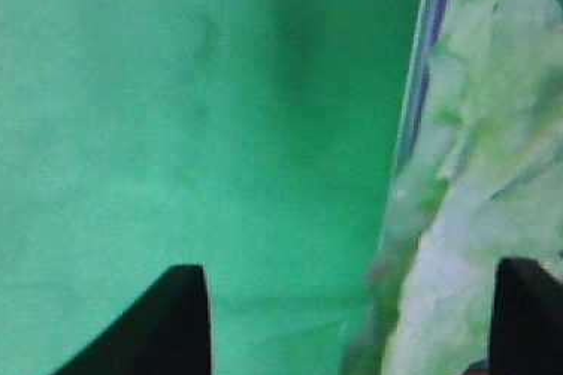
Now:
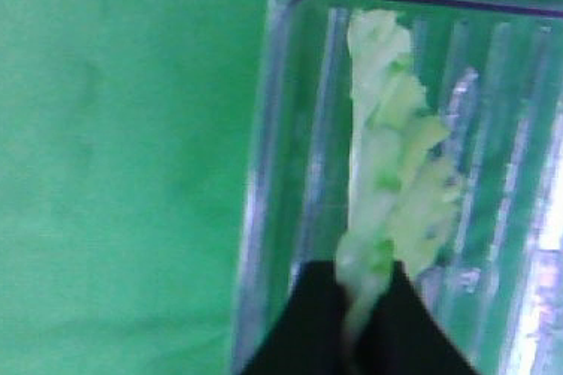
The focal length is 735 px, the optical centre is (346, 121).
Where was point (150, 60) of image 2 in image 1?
[272, 14]
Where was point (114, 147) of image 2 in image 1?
[230, 109]
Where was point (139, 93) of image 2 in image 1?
[259, 51]
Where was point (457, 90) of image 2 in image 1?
out of view
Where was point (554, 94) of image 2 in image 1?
out of view
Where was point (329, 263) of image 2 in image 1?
on the gripper
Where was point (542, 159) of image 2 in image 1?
out of view
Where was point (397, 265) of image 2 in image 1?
on the gripper
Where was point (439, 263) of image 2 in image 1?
out of view
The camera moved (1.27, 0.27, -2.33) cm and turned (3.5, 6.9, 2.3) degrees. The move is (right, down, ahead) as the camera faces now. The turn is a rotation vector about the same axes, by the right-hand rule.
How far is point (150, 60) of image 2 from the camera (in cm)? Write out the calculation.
In image 1: (272, 14)
Lens distortion: small
Without the rotation = (272, 14) rotated by (-3.5, -6.9, -2.3) degrees = (178, 63)
Shift in x = 178 - 150 = 28 px
Pixels from centre = 178 - 346 = -168 px
Depth = (focal length * move right - pixels from centre * move ahead) / shift = (735 * 1.27 - (-168) * (-2.33)) / 28 = (933.45 - 391.44) / 28 = 542.01 / 28 = 19.4 cm
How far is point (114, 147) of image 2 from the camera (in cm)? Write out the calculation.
In image 1: (230, 109)
Lens distortion: small
Without the rotation = (230, 109) rotated by (-3.5, -6.9, -2.3) degrees = (137, 161)
Shift in x = 137 - 114 = 23 px
Pixels from centre = 137 - 346 = -209 px
Depth = (focal length * move right - pixels from centre * move ahead) / shift = (735 * 1.27 - (-209) * (-2.33)) / 23 = (933.45 - 486.97) / 23 = 446.48 / 23 = 19.4 cm
